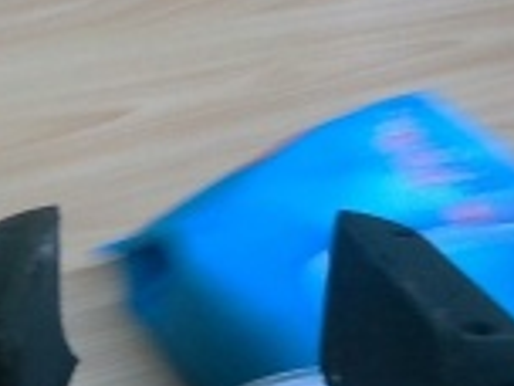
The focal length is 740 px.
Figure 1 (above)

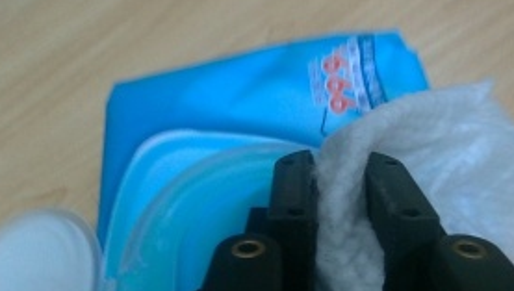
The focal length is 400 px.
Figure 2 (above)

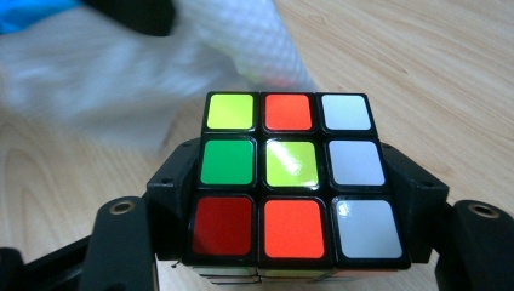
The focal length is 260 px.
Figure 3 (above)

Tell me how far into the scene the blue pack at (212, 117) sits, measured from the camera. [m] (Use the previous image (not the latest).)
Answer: 0.137 meters
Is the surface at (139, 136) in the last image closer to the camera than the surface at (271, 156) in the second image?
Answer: no
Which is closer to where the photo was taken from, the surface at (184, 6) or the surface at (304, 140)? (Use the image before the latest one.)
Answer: the surface at (304, 140)
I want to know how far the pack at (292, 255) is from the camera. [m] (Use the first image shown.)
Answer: 0.194 meters
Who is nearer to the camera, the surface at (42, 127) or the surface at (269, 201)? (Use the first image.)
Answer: the surface at (269, 201)
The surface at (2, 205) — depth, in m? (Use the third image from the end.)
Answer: 0.266 meters
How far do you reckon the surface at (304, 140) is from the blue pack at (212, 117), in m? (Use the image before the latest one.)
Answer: 0.032 meters
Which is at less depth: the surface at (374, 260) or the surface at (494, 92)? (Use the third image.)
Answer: the surface at (374, 260)
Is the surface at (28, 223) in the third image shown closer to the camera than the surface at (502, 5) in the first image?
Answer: yes
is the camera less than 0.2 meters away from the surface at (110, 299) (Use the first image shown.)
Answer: no
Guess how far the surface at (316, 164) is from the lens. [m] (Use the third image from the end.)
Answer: 0.216 meters
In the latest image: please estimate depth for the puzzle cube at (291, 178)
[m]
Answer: 0.066 meters
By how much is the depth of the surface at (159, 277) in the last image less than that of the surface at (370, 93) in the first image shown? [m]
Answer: 0.212 meters
